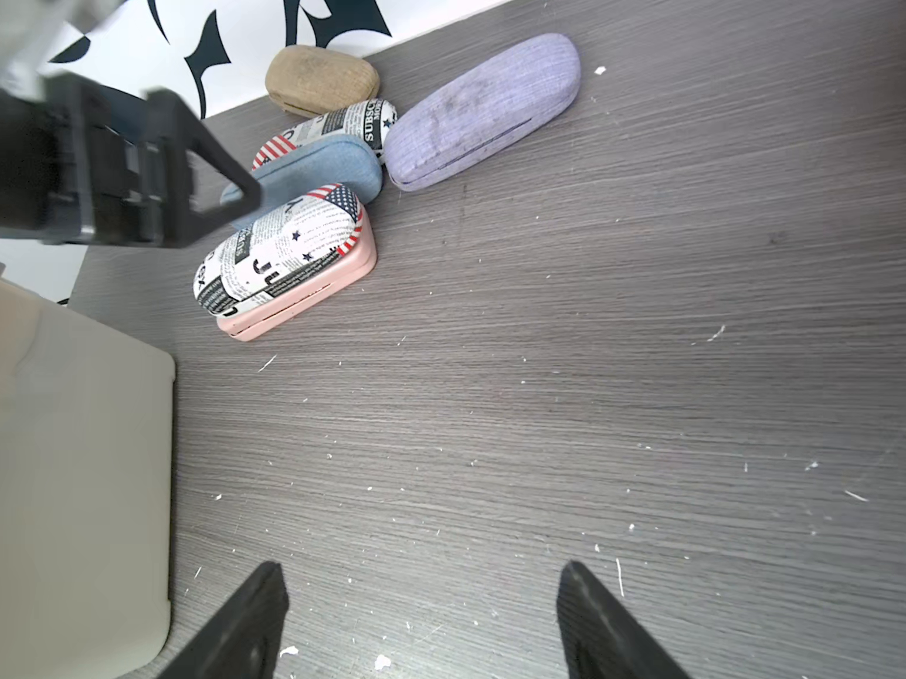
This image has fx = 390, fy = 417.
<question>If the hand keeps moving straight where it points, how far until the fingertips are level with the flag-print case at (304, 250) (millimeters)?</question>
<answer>237 millimeters</answer>
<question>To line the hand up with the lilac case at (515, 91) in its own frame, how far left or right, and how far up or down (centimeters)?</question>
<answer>6.2 centimeters to the right and 12.0 centimeters up</answer>
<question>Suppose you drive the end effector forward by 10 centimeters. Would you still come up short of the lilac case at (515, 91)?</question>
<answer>yep</answer>
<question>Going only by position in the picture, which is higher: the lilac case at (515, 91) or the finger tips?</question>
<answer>the lilac case at (515, 91)</answer>
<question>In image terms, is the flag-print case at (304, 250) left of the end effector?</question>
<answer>yep</answer>
